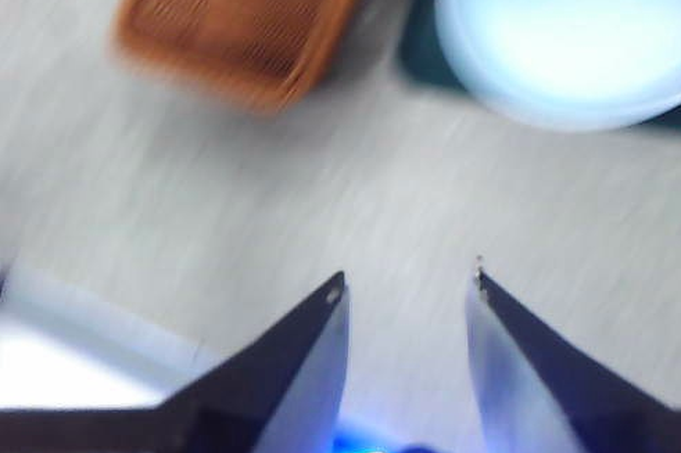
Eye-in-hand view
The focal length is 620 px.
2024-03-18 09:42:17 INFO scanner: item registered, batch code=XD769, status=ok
How much further along its pointing direction must the tool tip go to reach the level of the plate located at (x=605, y=57)? -> About 29.3 cm.
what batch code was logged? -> XD769
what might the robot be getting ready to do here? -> maybe moving to pick something up
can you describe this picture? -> a blurry view past two dark gripper fingers over a pale grey surface, with an orange-brown basket at the top left and a round white plate-like thing on something dark at the top right.
Can you confirm the jaws are lined up with the plate located at (x=605, y=57) to within 5 cm? Return a boolean. -> false
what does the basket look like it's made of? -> woven wicker, or plastic made to look like it
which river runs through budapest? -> the danube
